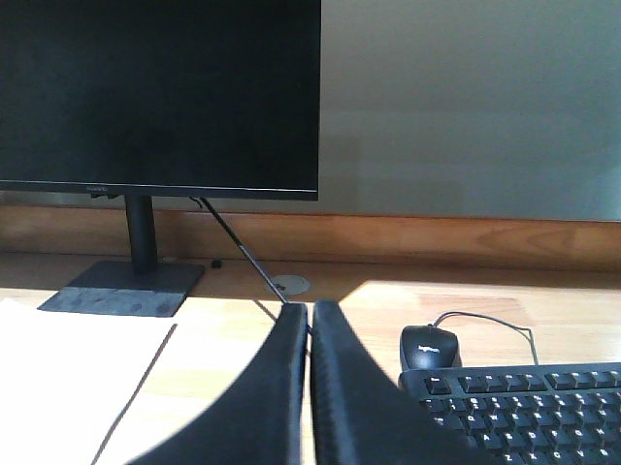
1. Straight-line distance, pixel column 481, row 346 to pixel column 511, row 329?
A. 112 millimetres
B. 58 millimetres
B. 58 millimetres
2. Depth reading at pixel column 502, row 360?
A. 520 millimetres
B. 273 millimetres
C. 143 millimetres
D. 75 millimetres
A. 520 millimetres
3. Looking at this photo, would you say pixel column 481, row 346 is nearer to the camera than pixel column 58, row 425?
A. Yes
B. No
B. No
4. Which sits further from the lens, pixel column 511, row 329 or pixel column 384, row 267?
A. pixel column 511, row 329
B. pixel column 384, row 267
B. pixel column 384, row 267
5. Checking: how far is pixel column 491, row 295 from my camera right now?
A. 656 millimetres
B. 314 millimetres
A. 656 millimetres
